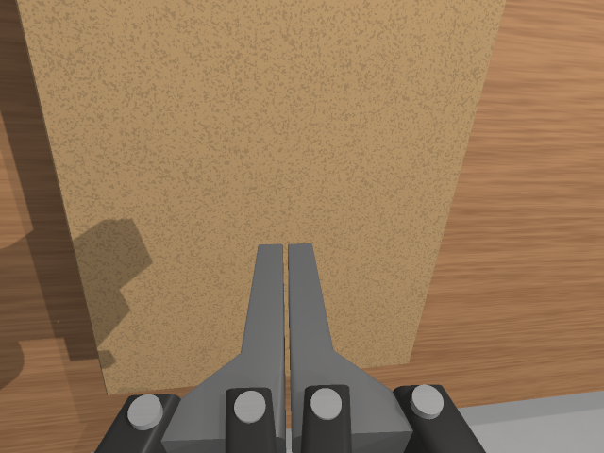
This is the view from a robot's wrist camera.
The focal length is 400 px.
How far is the spot at x=300, y=22 from me, looking through this camera in centimetres? Close to 13.8 cm.
If you measured from the camera, would the spot at x=159, y=285 or the spot at x=192, y=65 be closer? The spot at x=192, y=65 is in front.
How far from the camera would you say the box seen at x=254, y=162 is in centimetres? Roughly 15.8 cm from the viewpoint.
How far is the spot at x=601, y=372 from me, looking through this camera in centimetres? Depth: 36.7 cm.
Farther one, the spot at x=208, y=240 or the spot at x=516, y=226? The spot at x=516, y=226 is farther.
Camera distance of the spot at x=241, y=164 in centimetres? Around 15.8 cm.
